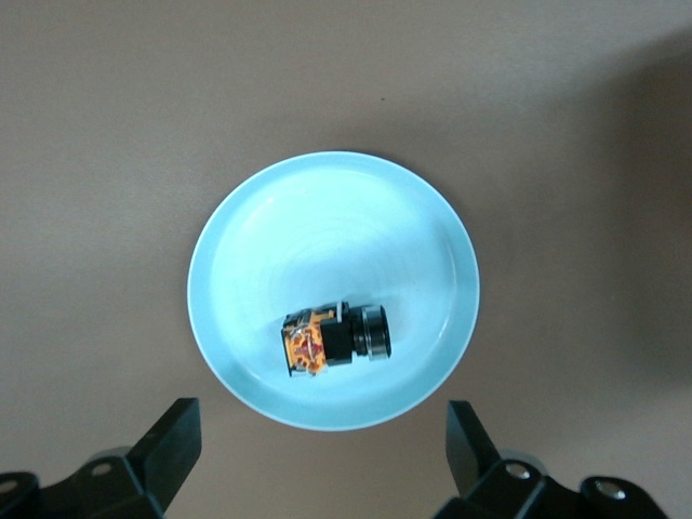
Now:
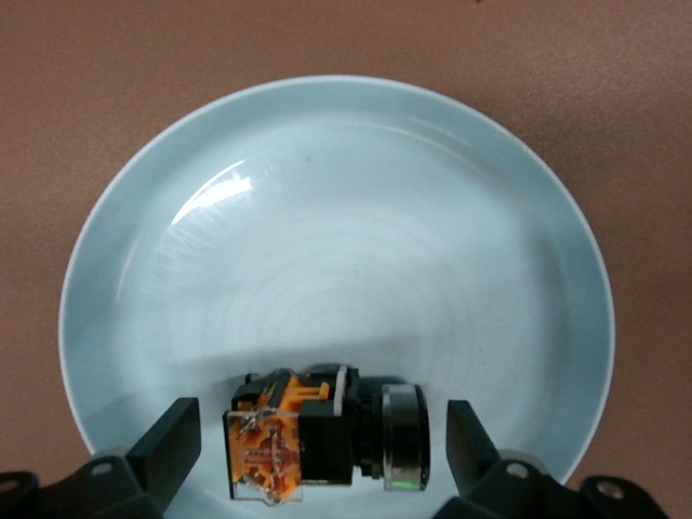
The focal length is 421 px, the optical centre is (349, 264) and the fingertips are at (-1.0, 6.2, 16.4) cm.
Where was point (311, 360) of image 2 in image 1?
[321, 301]
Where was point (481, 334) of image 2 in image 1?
[413, 275]
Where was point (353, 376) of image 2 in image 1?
[345, 305]
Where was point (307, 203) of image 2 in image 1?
[308, 215]
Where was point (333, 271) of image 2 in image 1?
[327, 250]
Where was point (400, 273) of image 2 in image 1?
[364, 247]
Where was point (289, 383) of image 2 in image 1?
[311, 314]
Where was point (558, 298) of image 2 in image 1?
[450, 252]
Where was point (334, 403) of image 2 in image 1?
[337, 317]
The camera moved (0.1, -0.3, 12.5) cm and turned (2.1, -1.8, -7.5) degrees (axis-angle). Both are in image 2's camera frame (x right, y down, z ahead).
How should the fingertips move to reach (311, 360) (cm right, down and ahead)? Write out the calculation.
In image 1: (321, 301)
Lens distortion: small
Without the rotation = (321, 301) rotated by (-2.1, 1.8, 7.5) degrees = (329, 313)
Disparity in y = 313 − 360 = -47 px
Pixels from centre = 313 − 264 = 49 px
Depth = (focal length × move down − pixels from centre × move ahead) / disparity = (421 × (-0.3) − 49 × 12.5) / (-47) = (-126.3 − 612.5) / (-47) = -738.8 / (-47) = 15.7 cm
Right of the camera = (x − centre x) × depth / focal length = (311 − 349) × 15.7 / 421 = -1.4 cm
Down from the camera = (y − centre y) × depth / focal length = (360 − 264) × 15.7 / 421 = 3.6 cm
From the fingertips = (right, down, depth) − fingertips = (-1.4, 3.6, 15.7) − (-1.0, 6.2, 16.4) = (-0.4, -2.6, -0.7) cm
Between the fingers? no
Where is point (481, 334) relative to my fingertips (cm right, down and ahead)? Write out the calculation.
In image 1: (413, 275)
Lens distortion: small
Without the rotation = (413, 275) rotated by (-2.1, 1.8, 7.5) degrees = (424, 300)
Disparity in x = 424 − 481 = -57 px
Pixels from centre = 424 − 349 = 75 px
Depth = (focal length × move right − pixels from centre × move ahead) / disparity = (421 × 0.1 − 75 × 12.5) / (-57) = (42.1 − 937.5) / (-57) = -895.4 / (-57) = 15.7 cm
Right of the camera = (x − centre x) × depth / focal length = (481 − 349) × 15.7 / 421 = 4.9 cm
Down from the camera = (y − centre y) × depth / focal length = (334 − 264) × 15.7 / 421 = 2.6 cm
From the fingertips = (right, down, depth) − fingertips = (4.9, 2.6, 15.7) − (-1.0, 6.2, 16.4) = (5.9, -3.6, -0.7) cm
Between the fingers? no
